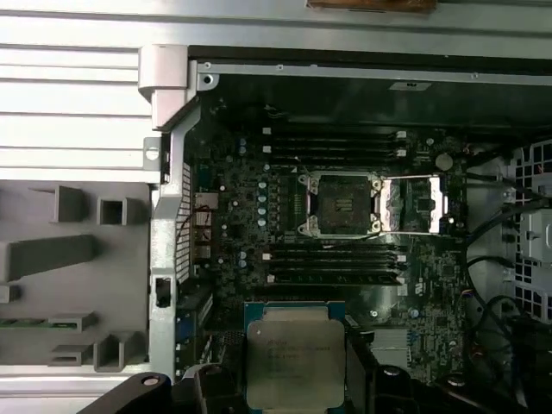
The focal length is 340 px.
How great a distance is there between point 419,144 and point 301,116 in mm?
140

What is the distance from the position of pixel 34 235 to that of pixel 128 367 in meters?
0.184

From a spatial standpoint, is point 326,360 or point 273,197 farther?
point 273,197

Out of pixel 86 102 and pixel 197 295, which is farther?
pixel 86 102

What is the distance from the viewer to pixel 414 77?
238 mm

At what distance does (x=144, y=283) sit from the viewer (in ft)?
1.274

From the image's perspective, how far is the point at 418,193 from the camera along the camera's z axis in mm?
387

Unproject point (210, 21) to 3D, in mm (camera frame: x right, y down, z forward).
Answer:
(-75, -226, 404)

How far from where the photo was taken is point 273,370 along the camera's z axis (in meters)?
0.147

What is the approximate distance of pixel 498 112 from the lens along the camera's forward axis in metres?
0.329

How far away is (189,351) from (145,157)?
15.1 centimetres

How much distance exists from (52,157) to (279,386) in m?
0.383

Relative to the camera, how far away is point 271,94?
0.286m

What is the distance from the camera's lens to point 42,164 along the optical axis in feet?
1.287

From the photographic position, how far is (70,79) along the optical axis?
396 mm

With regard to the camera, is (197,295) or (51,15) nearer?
(197,295)

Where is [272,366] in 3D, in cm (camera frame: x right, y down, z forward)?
(-0.1, 6.7, 14.7)

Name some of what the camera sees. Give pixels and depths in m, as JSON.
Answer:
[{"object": "cpu", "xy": [296, 360], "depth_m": 0.147}]
